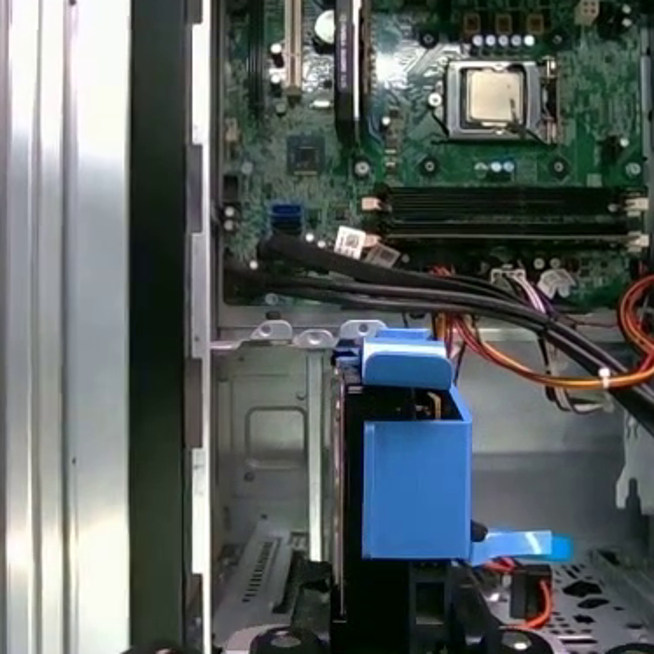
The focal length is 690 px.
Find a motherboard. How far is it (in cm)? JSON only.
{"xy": [434, 46], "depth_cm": 39.8}
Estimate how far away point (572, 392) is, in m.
0.368
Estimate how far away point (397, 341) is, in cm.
13.3
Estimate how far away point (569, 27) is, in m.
0.399
